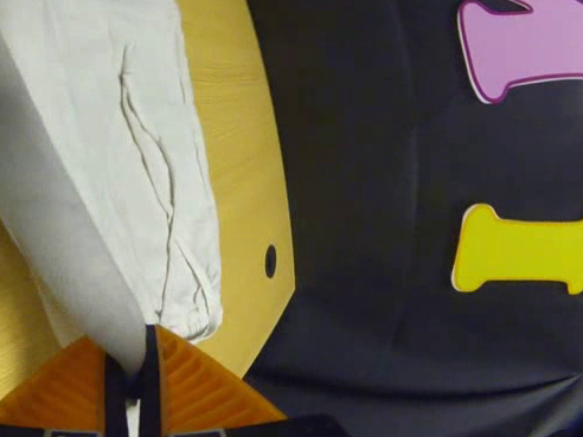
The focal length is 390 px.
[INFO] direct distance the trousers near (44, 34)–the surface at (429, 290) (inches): 26.9
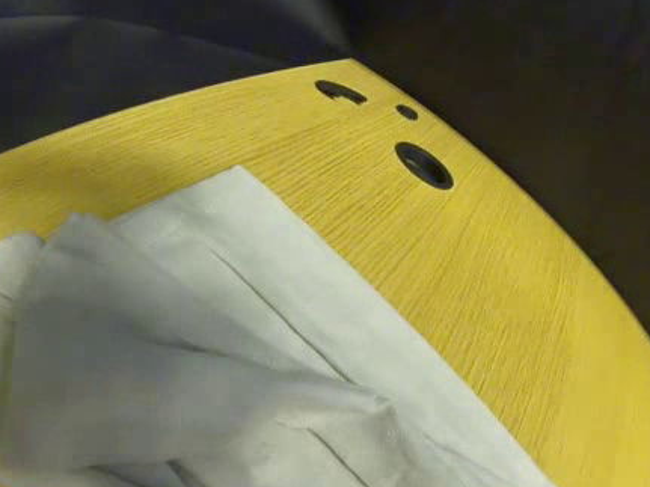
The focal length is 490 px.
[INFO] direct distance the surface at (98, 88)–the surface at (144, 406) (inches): 19.3
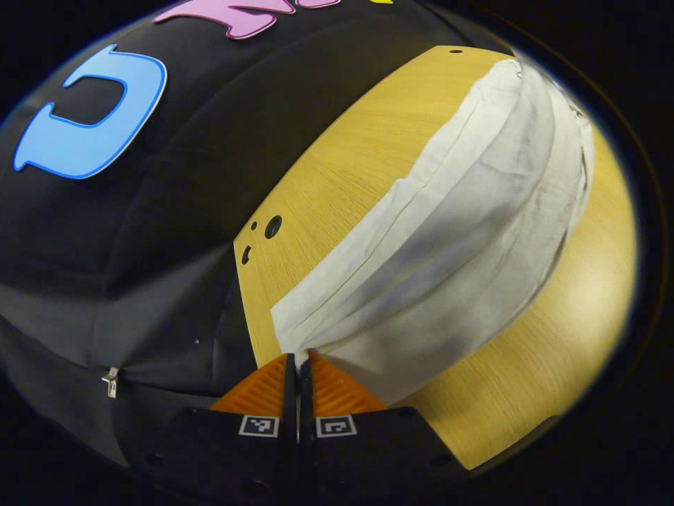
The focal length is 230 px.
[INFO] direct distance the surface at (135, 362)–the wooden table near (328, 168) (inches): 27.5
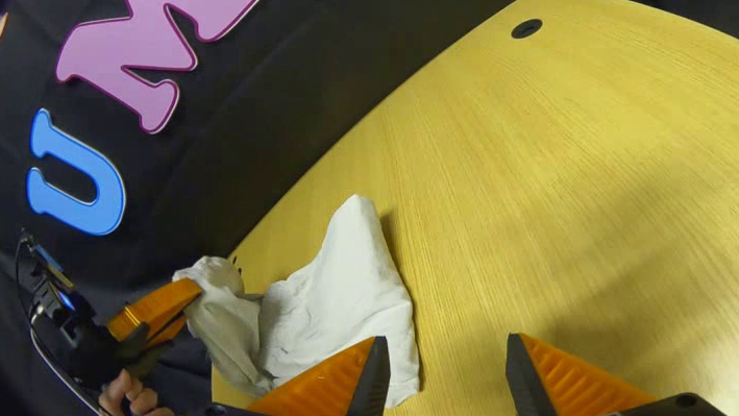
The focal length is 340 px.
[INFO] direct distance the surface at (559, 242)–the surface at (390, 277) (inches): 6.8
